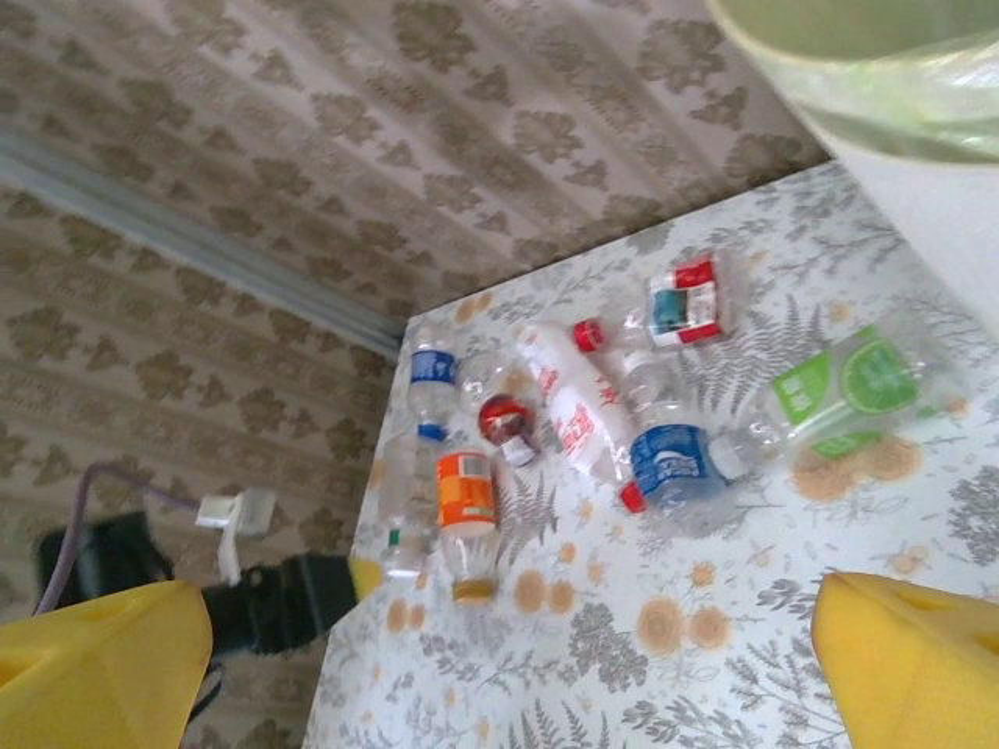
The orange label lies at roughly 0.639 metres from the camera.
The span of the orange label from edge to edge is 0.054 metres.
